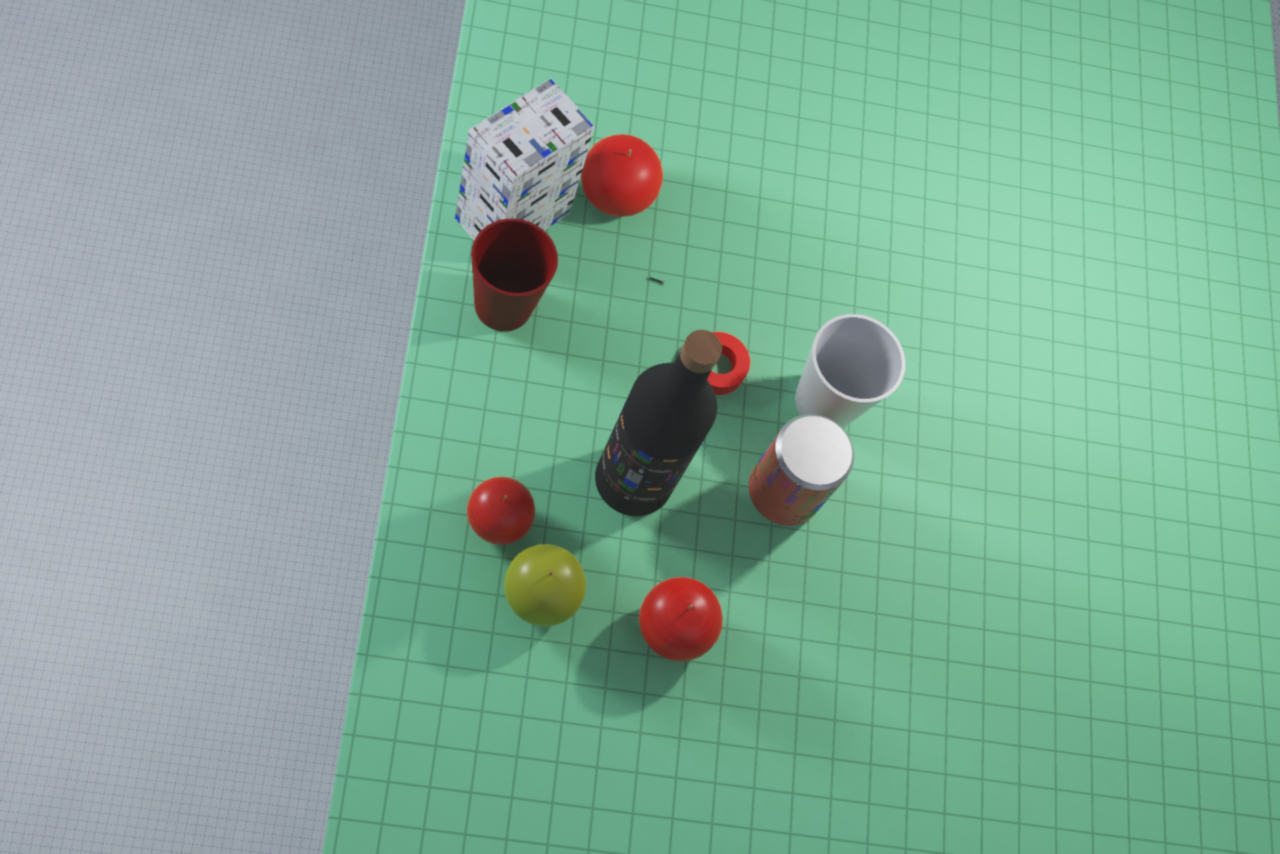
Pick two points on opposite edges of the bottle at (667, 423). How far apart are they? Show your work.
True span ≈ 7.2 cm
Edge pixels: (625, 402), (702, 441)
Apparent span = √((702 − 625)² + (441 − 402)²) = 86 px
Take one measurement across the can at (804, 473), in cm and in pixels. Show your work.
True span ≈ 7.1 cm
Edge pixels: (768, 447), (832, 493)
Apparent span = √((832 − 768)² + (493 − 447)²) = 79 px
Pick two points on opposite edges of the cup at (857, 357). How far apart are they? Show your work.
True span ≈ 10.4 cm
Edge pixels: (836, 422), (871, 318)
Apparent span = √((871 − 836)² + (422 − 318)²) = 110 px
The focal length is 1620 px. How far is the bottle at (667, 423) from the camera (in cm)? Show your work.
Distance = focal length × true span ÷ apparent span = 1620 × 7.2 ÷ 86 = 135.6 cm
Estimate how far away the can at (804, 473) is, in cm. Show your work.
Distance = focal length × true span ÷ apparent span = 1620 × 7.1 ÷ 79 = 145.6 cm
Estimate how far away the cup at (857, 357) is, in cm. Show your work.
Distance = focal length × true span ÷ apparent span = 1620 × 10.4 ÷ 110 = 153.2 cm
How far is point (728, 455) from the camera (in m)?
1.567
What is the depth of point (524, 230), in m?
1.515
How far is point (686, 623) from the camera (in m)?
1.424
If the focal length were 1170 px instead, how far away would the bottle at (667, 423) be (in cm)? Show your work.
Distance = focal length × true span ÷ apparent span = 1170 × 7.2 ÷ 86 = 98.0 cm
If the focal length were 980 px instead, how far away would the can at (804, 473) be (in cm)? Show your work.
Distance = focal length × true span ÷ apparent span = 980 × 7.1 ÷ 79 = 88.1 cm
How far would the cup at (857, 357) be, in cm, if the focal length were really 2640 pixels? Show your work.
Distance = focal length × true span ÷ apparent span = 2640 × 10.4 ÷ 110 = 249.6 cm
